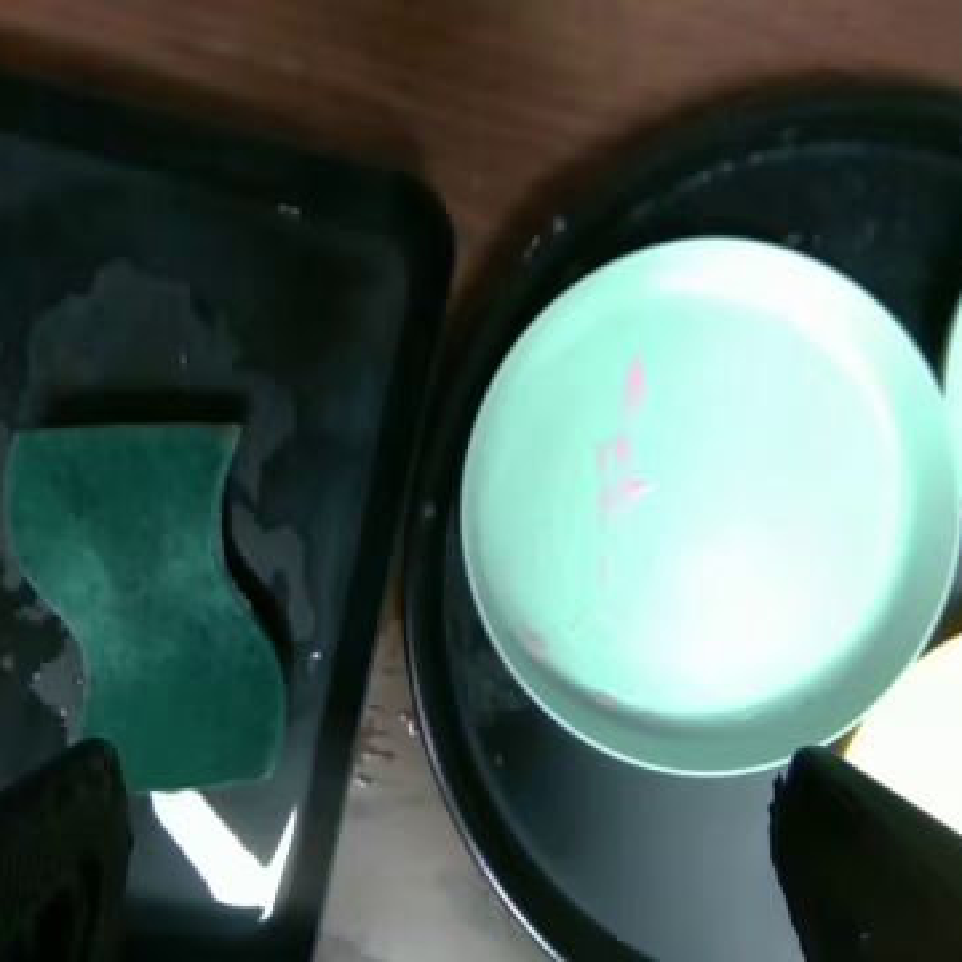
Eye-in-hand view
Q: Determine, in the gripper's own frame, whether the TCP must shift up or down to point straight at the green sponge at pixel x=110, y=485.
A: Shift down.
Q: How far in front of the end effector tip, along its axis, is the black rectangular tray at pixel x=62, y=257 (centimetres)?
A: Around 21.9 centimetres to go.
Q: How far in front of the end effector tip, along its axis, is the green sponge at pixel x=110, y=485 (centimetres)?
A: Around 16.2 centimetres to go.
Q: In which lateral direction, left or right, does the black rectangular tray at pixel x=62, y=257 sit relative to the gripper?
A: Looks like left.
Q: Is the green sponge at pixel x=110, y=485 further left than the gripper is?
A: yes
